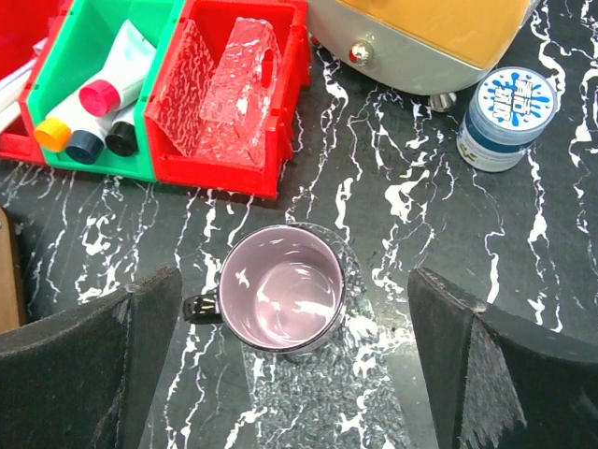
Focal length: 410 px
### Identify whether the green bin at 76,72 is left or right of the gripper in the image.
left

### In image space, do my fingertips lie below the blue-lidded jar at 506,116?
Yep.

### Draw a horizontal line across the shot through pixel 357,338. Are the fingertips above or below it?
Above.

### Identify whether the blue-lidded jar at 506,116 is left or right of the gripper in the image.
right

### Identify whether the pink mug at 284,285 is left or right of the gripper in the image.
left

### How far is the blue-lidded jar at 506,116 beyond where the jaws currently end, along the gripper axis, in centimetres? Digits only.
19.2

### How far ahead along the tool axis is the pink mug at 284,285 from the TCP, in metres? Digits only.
0.113

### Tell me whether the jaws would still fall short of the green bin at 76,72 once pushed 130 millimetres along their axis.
Yep.

